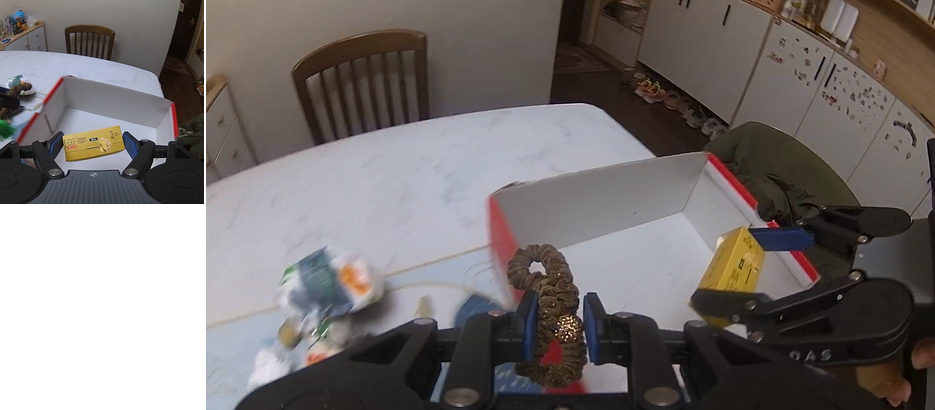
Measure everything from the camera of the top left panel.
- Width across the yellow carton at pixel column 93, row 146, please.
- About 2.8 centimeters
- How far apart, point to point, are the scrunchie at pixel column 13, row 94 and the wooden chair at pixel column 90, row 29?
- About 104.9 centimeters
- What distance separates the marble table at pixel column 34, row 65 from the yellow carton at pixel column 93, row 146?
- About 54.9 centimeters
